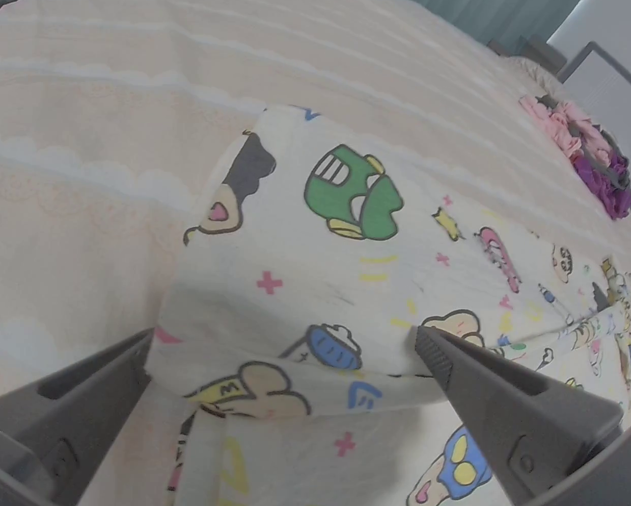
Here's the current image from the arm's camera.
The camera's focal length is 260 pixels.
Looking at this photo, would you say the spot at [94, 2] is nearer to the camera than the spot at [428, 80]?
=> Yes.
Next, the distance between the spot at [145, 264] and the spot at [282, 62].
=> Roughly 7 inches.
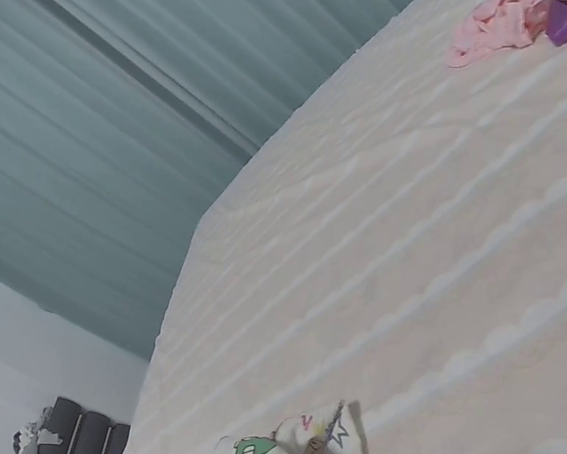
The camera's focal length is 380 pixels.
Looking at this photo, would you say the spot at [47, 158] is nearer to the camera than the spot at [168, 348]?
=> No.
Next, the distance between the spot at [168, 348] and the spot at [252, 167].
=> Roughly 26 inches.
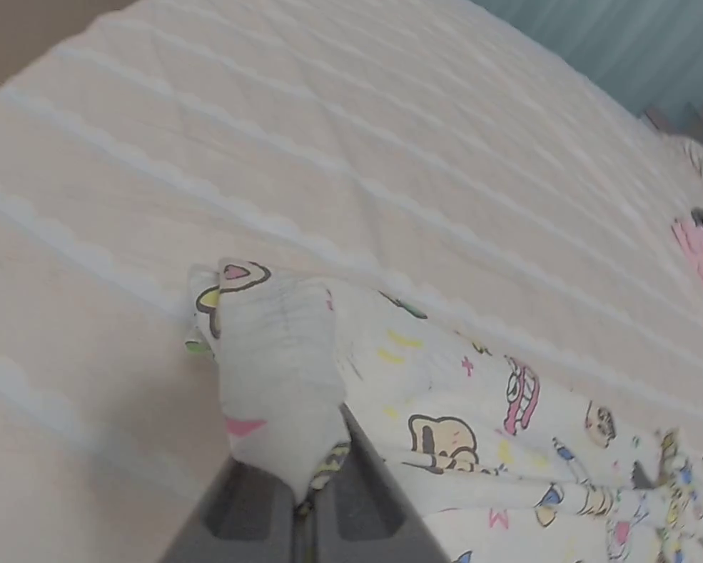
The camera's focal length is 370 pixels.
Looking at this photo, would you say the spot at [456, 178] is nearer to the camera than the spot at [567, 223]?
=> Yes.
Next, the distance between the spot at [567, 223] and the spot at [456, 178].
=> Roughly 6 inches.
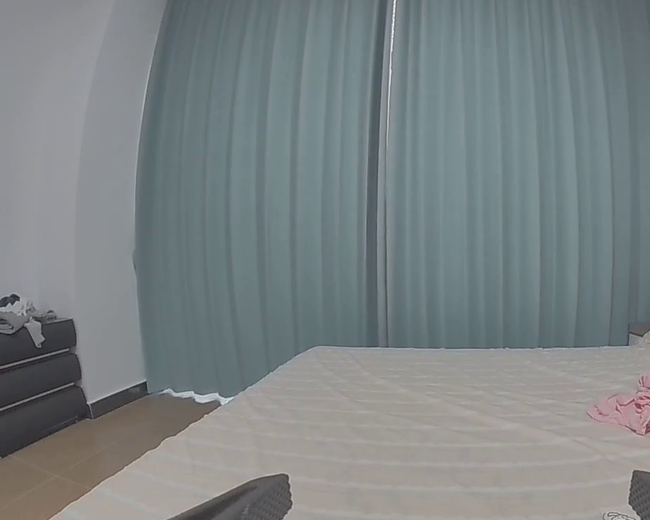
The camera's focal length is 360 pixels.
Looking at this photo, would you say the spot at [421, 33] is nearer to the camera than the spot at [311, 374]?
=> No.
Next, the distance between the spot at [563, 370] and the spot at [311, 374].
=> Roughly 34 inches.
